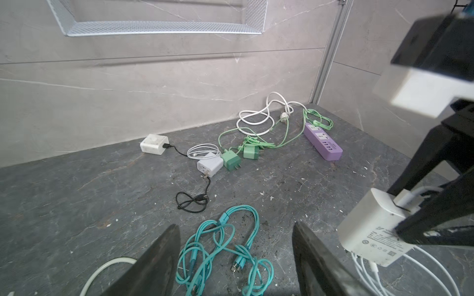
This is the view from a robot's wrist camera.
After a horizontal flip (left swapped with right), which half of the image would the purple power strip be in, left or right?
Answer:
left
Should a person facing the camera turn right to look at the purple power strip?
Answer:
no
